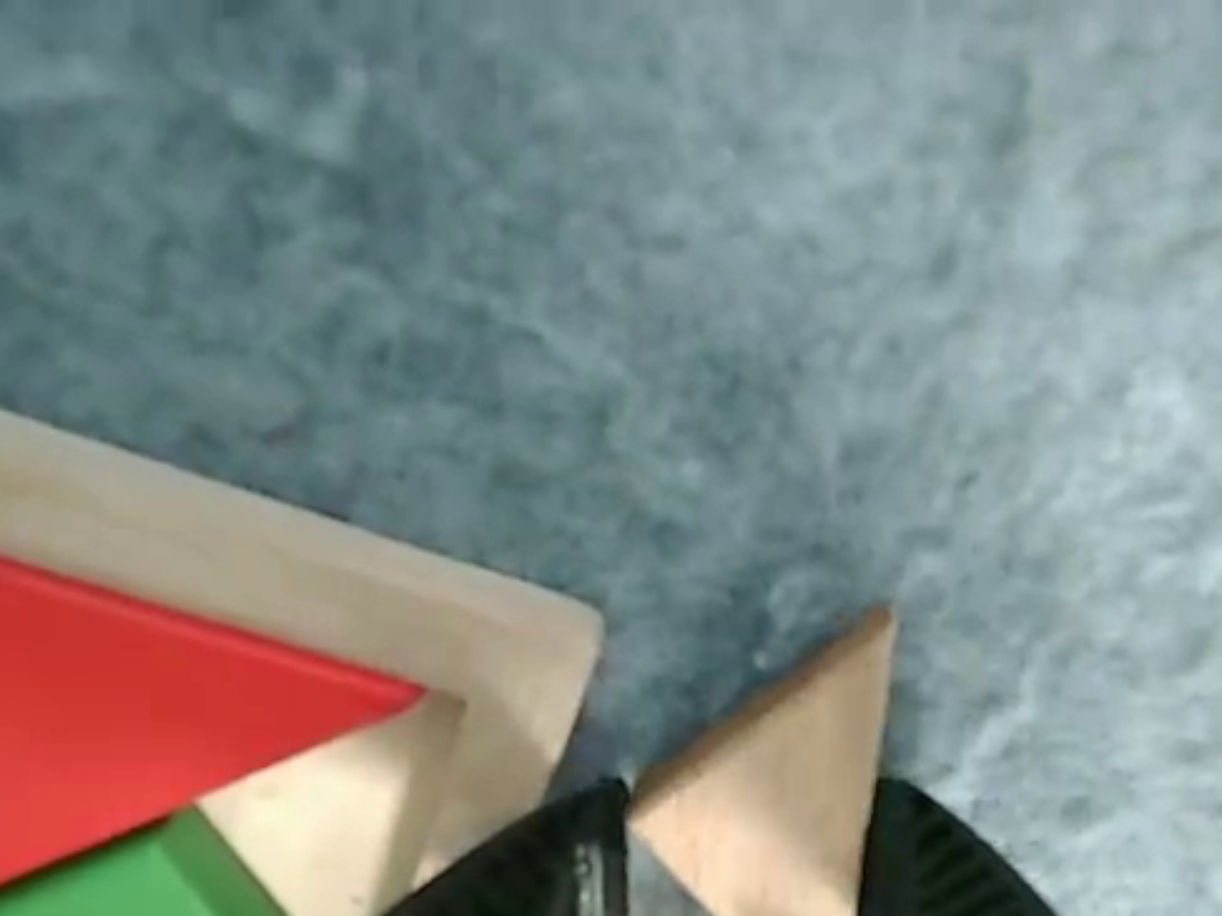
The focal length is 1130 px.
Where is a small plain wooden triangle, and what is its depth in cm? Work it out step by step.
Position in the image: (774, 791)
Edge pixels: (636, 789), (870, 821)
Apparent span = sqrt((870 - 636)^2 + (821 - 789)^2) = 236 px
Actual span ≈ 2.3 cm
Distance = focal length * actual span / apparent span = 1130 * 2.3 / 236 = 11.0 cm
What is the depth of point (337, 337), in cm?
9.9
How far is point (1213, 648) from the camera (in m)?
0.110
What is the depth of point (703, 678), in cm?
11.3
